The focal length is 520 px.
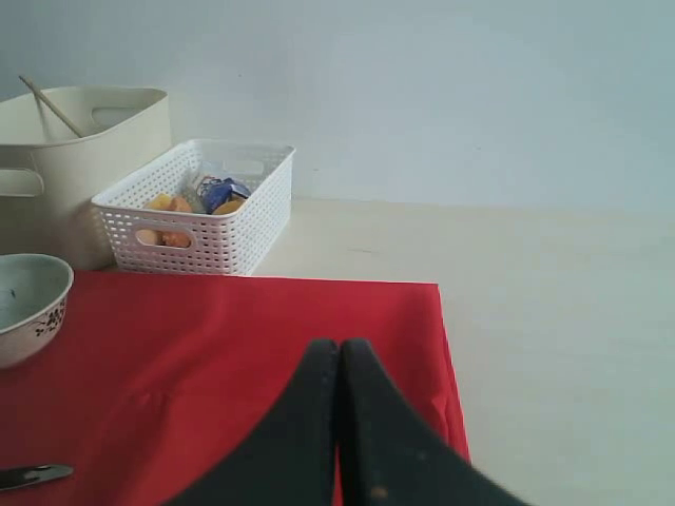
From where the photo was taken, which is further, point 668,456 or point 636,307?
point 636,307

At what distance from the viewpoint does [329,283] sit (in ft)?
1.609

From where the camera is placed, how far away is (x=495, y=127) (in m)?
0.624

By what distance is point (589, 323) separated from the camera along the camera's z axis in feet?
1.525

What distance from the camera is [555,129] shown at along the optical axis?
24.15 inches

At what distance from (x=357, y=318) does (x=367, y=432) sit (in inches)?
14.67

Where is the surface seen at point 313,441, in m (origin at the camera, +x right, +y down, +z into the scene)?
(-0.003, 0.030, 0.076)

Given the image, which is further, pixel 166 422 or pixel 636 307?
pixel 636 307

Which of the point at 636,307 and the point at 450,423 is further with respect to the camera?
the point at 636,307

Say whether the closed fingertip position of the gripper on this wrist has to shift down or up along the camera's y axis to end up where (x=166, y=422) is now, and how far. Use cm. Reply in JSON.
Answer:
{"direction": "down", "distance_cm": 9.6}

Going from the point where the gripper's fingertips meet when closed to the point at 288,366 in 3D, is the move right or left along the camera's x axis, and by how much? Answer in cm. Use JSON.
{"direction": "left", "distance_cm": 3.8}

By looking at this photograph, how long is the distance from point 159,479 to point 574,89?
0.555 metres

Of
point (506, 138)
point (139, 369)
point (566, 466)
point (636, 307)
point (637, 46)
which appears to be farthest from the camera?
point (506, 138)

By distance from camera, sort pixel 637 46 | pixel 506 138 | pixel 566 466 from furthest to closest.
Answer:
pixel 506 138 → pixel 637 46 → pixel 566 466

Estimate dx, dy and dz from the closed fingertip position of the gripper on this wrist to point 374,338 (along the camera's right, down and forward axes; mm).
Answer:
(31, 53, 303)

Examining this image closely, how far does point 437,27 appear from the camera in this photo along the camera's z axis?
578mm

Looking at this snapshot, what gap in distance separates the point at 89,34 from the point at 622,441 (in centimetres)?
70.0

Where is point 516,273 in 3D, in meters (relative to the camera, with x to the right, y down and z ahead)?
(0.187, 0.042, 0.538)

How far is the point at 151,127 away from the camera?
23.35 inches

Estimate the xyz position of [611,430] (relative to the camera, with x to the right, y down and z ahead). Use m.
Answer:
(0.189, 0.136, 0.360)

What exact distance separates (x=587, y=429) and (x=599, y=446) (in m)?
0.014

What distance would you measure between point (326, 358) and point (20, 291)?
1.462 ft

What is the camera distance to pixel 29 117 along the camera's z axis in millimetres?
645

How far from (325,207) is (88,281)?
0.991 feet

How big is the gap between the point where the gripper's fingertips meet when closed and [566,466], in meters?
0.284

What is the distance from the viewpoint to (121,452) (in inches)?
13.21

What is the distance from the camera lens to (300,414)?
84 mm
